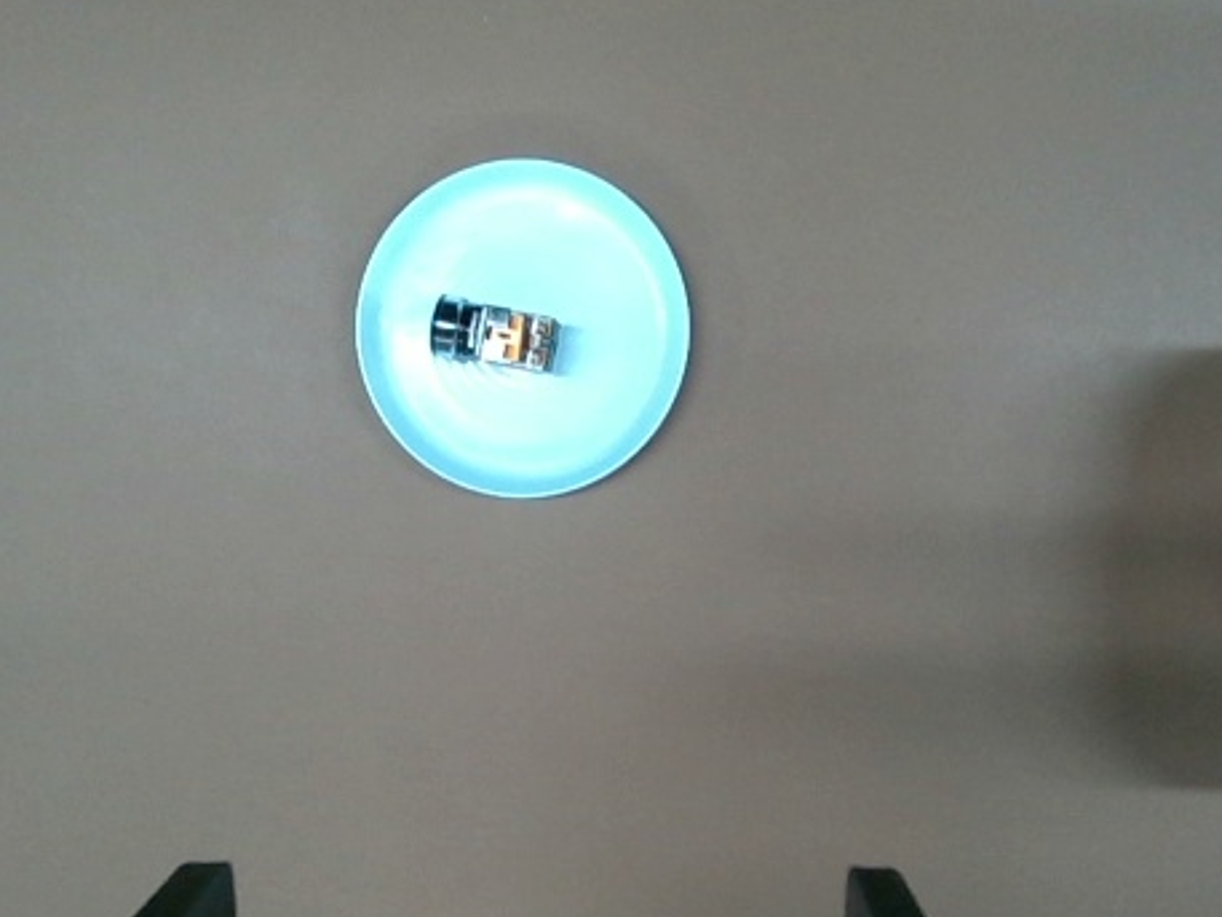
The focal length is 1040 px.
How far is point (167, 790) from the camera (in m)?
0.624
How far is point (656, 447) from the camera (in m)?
0.595
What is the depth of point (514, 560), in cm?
60.4
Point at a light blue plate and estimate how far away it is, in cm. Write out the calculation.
Position in the image: (546, 239)
Edge pixels: (522, 161), (522, 495)
Size in the image = 495 − 161 = 334 px
Actual size ≈ 18.4 cm
Distance = focal length × actual size ÷ size in the image = 1040 × 18.4 ÷ 334 = 57.3 cm
